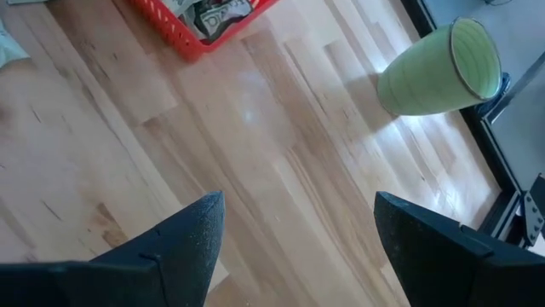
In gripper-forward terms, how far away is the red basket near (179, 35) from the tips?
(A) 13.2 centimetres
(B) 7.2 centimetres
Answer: (A) 13.2 centimetres
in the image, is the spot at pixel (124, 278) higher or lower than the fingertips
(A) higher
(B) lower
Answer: (B) lower
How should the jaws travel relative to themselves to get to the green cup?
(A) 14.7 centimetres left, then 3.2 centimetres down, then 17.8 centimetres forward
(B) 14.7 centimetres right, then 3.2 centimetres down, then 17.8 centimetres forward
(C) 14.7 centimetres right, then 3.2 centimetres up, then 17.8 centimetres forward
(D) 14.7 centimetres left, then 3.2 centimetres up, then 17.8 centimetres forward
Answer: (C) 14.7 centimetres right, then 3.2 centimetres up, then 17.8 centimetres forward
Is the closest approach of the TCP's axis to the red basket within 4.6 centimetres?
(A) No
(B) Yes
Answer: (A) No
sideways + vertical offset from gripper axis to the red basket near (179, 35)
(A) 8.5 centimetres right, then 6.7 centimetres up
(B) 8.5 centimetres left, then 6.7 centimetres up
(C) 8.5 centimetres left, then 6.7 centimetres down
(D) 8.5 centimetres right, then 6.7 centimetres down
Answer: (B) 8.5 centimetres left, then 6.7 centimetres up
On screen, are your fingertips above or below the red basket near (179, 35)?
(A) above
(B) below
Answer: (B) below
